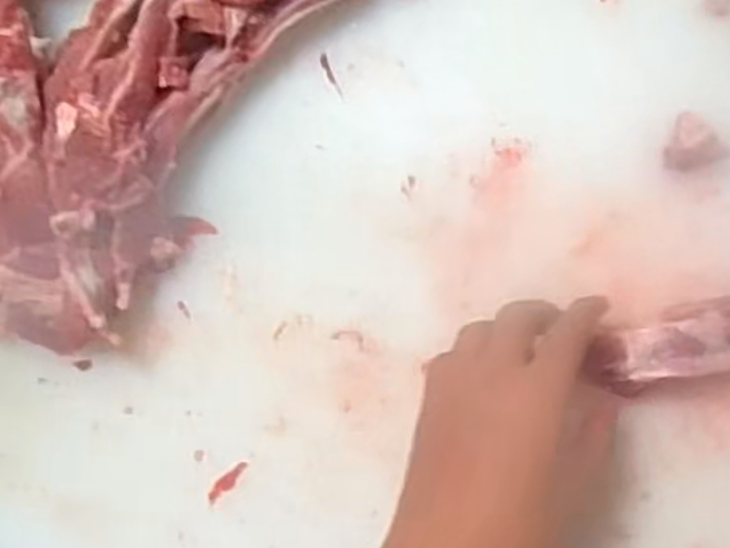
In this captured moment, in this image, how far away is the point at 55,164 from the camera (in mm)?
524

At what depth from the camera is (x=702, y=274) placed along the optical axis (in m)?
0.53

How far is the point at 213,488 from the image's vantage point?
0.53m

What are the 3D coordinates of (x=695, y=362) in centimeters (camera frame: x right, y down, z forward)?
(17.8, 4.8, 50.4)

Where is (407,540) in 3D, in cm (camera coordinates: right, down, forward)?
(1.9, 11.8, 42.4)

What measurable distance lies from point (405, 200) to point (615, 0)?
17.2cm

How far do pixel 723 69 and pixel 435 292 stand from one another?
0.694ft

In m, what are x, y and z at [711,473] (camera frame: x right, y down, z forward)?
(0.190, 0.109, 0.511)

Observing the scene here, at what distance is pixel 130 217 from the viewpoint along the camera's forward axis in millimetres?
528

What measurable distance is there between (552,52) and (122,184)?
0.25m

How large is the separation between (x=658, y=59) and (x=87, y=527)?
0.41 meters

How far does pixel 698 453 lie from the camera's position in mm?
512

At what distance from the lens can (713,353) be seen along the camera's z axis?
50.3cm

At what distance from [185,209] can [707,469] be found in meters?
0.32

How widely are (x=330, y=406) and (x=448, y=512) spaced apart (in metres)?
0.13

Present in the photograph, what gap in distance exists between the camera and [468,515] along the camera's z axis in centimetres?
42.2

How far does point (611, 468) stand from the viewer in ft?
1.68

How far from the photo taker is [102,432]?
1.752ft
